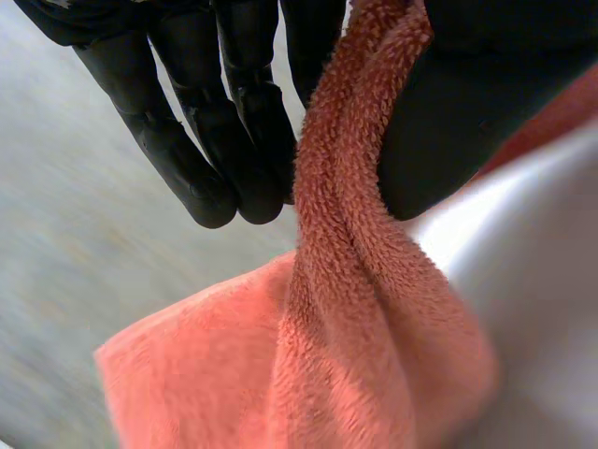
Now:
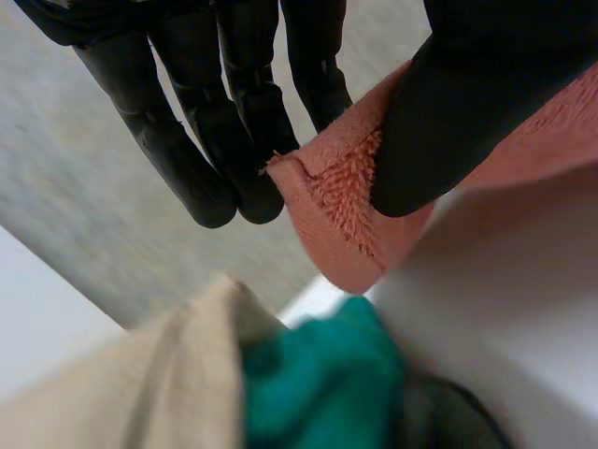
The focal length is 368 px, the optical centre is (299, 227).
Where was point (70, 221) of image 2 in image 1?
[36, 392]
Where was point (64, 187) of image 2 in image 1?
[28, 360]
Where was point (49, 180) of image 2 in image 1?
[12, 356]
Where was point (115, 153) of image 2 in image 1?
[79, 318]
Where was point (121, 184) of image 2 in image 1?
[87, 346]
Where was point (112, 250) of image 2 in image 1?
[82, 413]
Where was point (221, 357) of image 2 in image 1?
out of view
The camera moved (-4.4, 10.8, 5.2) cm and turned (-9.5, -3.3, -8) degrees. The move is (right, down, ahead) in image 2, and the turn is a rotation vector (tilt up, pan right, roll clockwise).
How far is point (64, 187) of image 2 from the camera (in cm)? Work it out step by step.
Match in image 1: (28, 360)
Lens distortion: small
Corrected for the turn = (28, 360) rotated by (9.5, 3.3, 8) degrees = (58, 257)
Shift in y = 257 - 187 = 70 px
Pixels from centre = 257 - 227 = 30 px
Depth = (focal length · move down - pixels from centre · move ahead) / shift = (368 · 10.8 - 30 · 5.2) / 70 = (3974.4 - 156) / 70 = 3818.4 / 70 = 54.5 cm
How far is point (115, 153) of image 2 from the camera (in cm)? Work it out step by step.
Match in image 1: (79, 318)
Lens distortion: small
Corrected for the turn = (79, 318) rotated by (9.5, 3.3, 8) degrees = (105, 225)
Shift in y = 225 - 153 = 72 px
Pixels from centre = 225 - 227 = -2 px
Depth = (focal length · move down - pixels from centre · move ahead) / shift = (368 · 10.8 - (-2) · 5.2) / 72 = (3974.4 - (-10.4)) / 72 = 3984.8 / 72 = 55.3 cm
